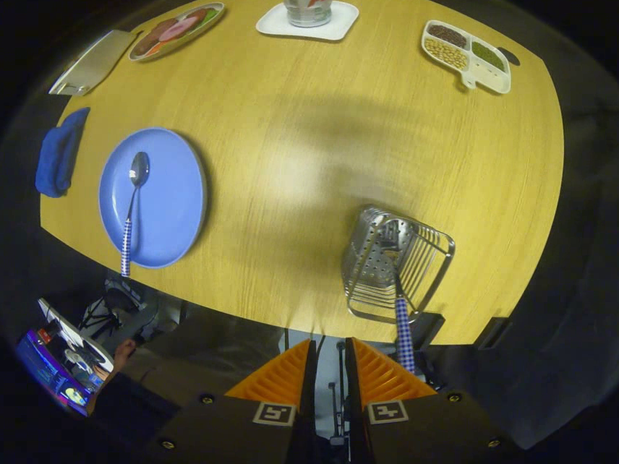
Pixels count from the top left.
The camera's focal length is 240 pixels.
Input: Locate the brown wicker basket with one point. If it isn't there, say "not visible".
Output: not visible
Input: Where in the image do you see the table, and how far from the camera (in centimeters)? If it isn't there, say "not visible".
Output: (313, 144), 26.8 centimetres
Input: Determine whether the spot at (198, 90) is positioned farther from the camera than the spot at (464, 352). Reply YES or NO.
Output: NO
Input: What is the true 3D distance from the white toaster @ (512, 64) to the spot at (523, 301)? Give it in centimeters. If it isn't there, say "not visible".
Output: not visible
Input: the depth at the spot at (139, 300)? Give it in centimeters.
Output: Judging by eye, the spot at (139, 300) is 81.2 centimetres from the camera.
